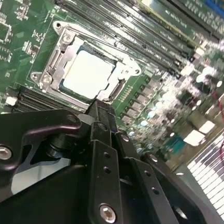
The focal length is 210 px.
How broad is the cpu near [87, 75] (metres)? Answer: around 0.043m
How far does the square metal-framed socket near [57, 57] sit from the cpu near [87, 75] (metres)? Answer: around 0.035m
Estimate the distance between the camera and the square metal-framed socket near [57, 57]. Report lengths in metres. Answer: around 0.202m
